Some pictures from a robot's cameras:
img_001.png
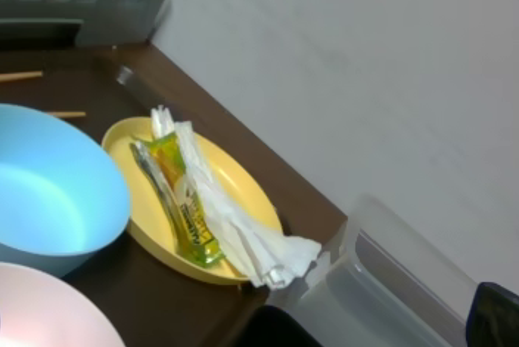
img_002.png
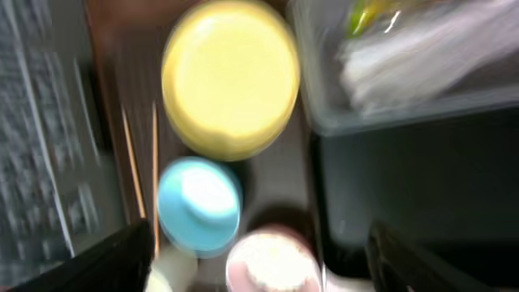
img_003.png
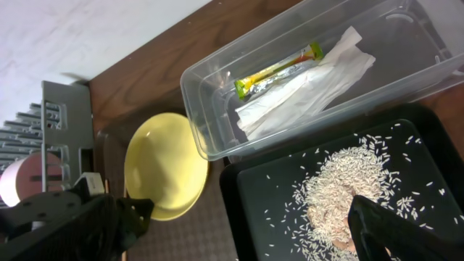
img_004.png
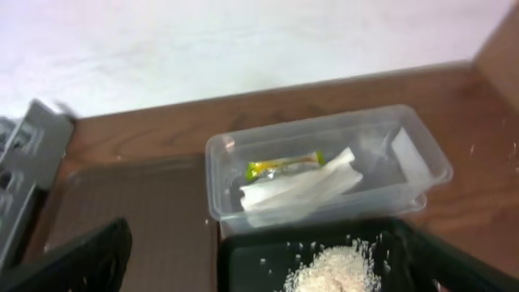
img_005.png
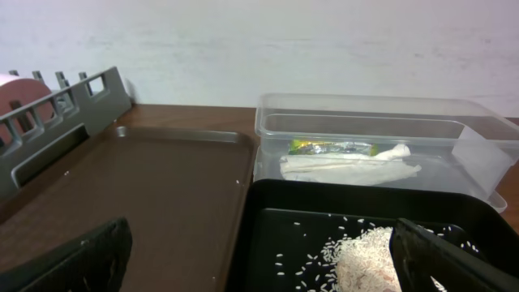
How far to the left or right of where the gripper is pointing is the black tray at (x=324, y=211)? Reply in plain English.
The left/right displacement of the black tray at (x=324, y=211) relative to the tool tip is 8.3 centimetres right.
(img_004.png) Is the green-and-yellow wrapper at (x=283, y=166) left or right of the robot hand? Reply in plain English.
The green-and-yellow wrapper at (x=283, y=166) lies to the gripper's right.
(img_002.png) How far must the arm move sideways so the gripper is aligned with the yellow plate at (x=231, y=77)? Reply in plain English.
The side offset from the fingertips to the yellow plate at (x=231, y=77) works out to 3.7 centimetres left.
